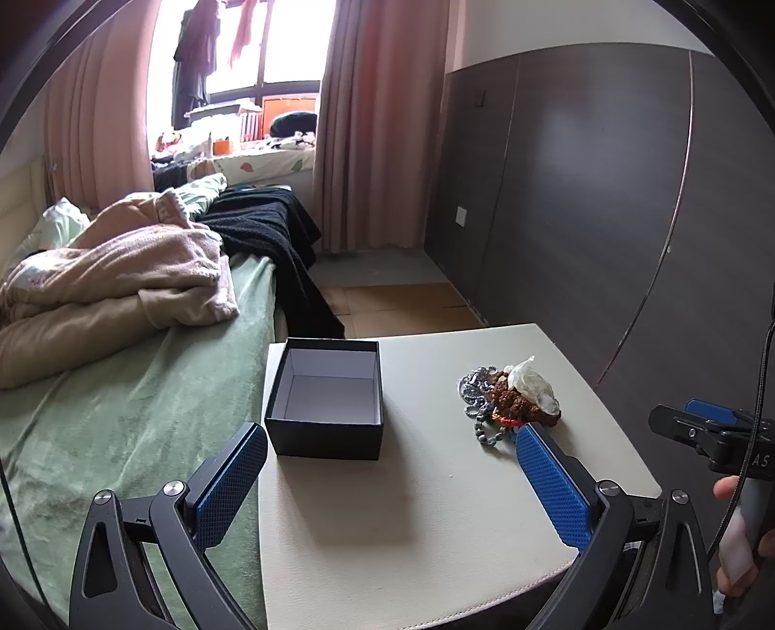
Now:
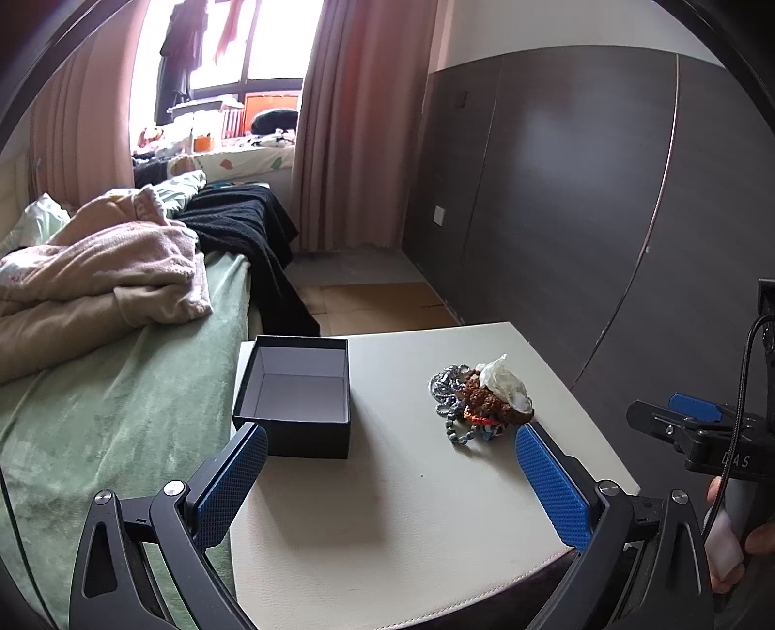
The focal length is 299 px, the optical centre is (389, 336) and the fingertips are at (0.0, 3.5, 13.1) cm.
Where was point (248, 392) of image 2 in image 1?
[279, 394]
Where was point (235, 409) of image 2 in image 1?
[267, 411]
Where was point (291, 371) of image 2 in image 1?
[321, 373]
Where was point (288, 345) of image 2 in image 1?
[319, 347]
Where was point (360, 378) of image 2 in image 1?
[389, 380]
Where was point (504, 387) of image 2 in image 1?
[532, 389]
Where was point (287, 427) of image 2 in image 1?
[319, 429]
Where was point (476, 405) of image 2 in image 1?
[505, 407]
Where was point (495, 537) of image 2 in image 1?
[521, 537]
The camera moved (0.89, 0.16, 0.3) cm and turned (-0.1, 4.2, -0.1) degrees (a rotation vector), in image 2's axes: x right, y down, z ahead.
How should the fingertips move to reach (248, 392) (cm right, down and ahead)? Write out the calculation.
In image 1: (279, 394)
Lens distortion: small
With the camera's turn undone = (279, 394) rotated by (0.1, -4.2, 0.1) degrees = (253, 395)
Parallax in x = 253 - 248 = 5 px, too small to triangulate
Depth ≈ 27.0 cm
Right of the camera ≈ -14.0 cm
Down from the camera ≈ 5.5 cm
Offset = (right, down, depth) - fingertips = (-14.0, 5.5, 27.0) - (0.0, 3.5, 13.1) = (-14.0, 2.0, 13.9) cm
Between the fingers? no
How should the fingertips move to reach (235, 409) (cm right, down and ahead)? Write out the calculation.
In image 1: (267, 411)
Lens distortion: too large to triangulate
Depth ≈ 22.6 cm
Right of the camera ≈ -13.2 cm
Down from the camera ≈ 6.2 cm
Offset = (right, down, depth) - fingertips = (-13.2, 6.2, 22.6) - (0.0, 3.5, 13.1) = (-13.2, 2.7, 9.5) cm
Between the fingers? no
